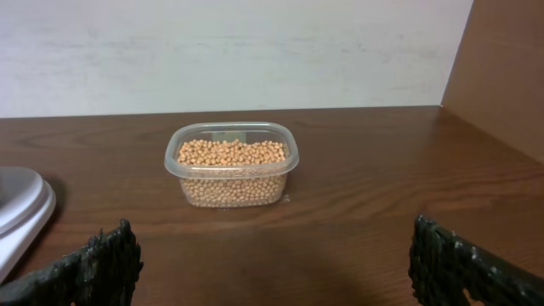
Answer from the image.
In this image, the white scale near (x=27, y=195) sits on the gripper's left.
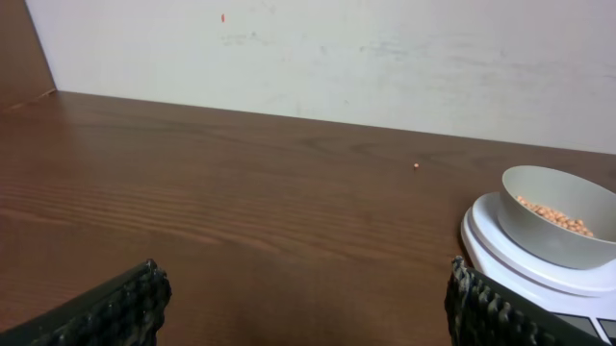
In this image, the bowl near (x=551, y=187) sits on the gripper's right.
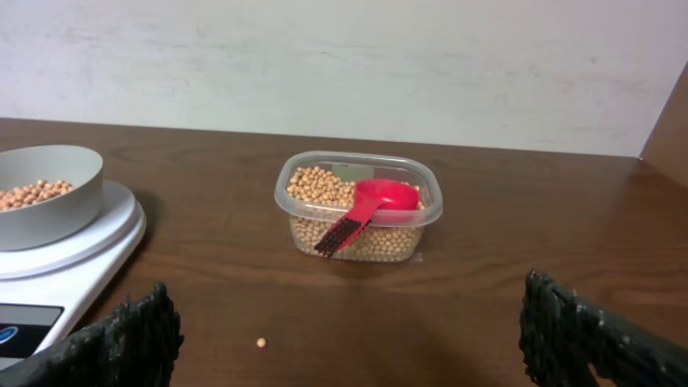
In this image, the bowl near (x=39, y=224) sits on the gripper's left.
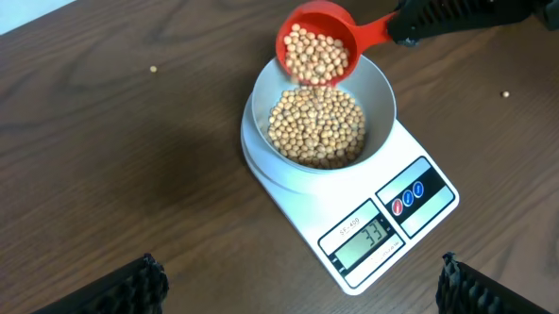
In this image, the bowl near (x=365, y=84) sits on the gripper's right.
